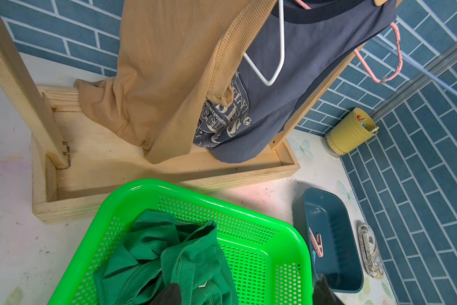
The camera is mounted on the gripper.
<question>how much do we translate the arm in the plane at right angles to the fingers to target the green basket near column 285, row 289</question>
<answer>Aligning the claw with the green basket near column 285, row 289 in the end effector's frame takes 81 mm right and 271 mm down.</answer>
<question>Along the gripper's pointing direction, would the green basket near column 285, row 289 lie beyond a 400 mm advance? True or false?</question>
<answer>false</answer>
